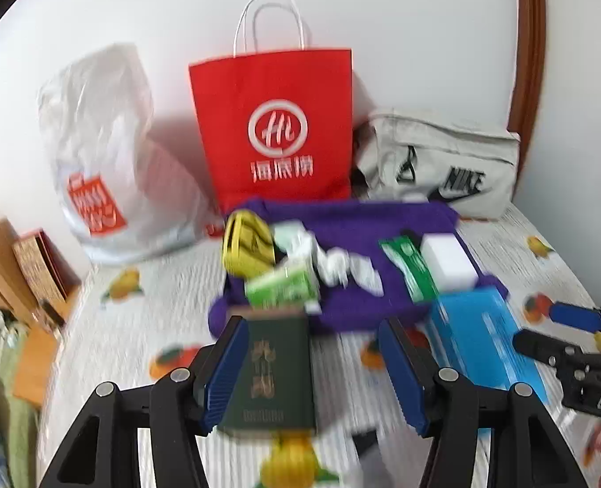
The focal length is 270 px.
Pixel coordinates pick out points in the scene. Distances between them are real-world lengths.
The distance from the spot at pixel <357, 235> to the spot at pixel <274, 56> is 29.3 centimeters.
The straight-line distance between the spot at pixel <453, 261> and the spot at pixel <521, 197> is 52.1 centimeters.
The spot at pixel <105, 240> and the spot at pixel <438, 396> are 44.5 centimeters apart.
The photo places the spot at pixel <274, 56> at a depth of 30.0 centimeters.
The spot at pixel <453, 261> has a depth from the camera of 30.3 centimeters.
